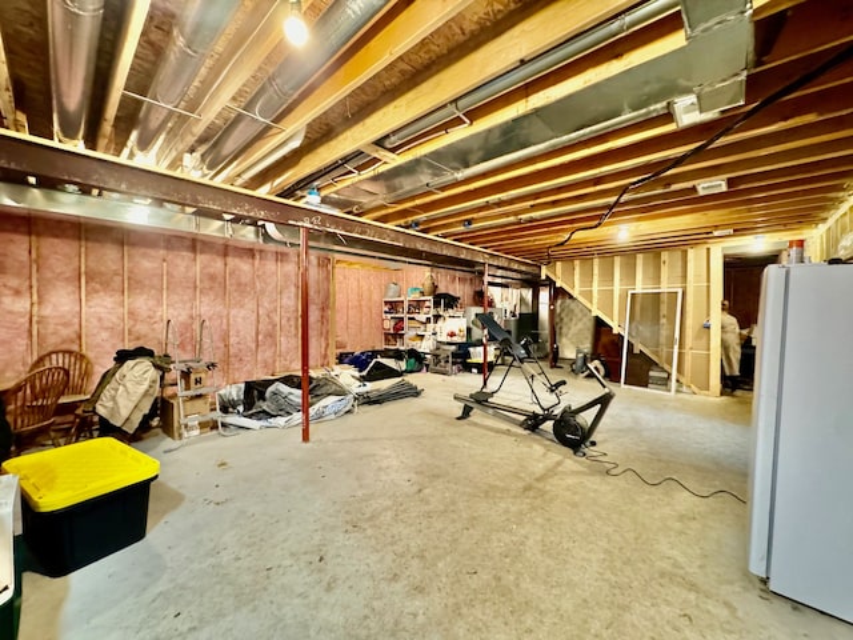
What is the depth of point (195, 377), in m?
3.691
